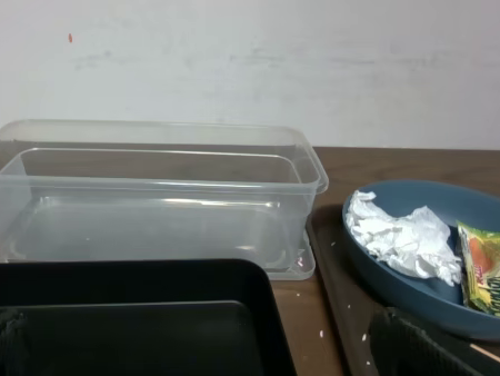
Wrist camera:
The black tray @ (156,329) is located two hundred twelve millimetres from the end effector's fingertips.
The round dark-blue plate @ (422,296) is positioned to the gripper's right.
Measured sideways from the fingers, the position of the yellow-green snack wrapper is two hundred sixty-three millimetres to the right.
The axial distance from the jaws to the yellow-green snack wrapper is one hundred eighty-two millimetres.
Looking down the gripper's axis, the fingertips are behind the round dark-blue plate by one hundred forty-seven millimetres.
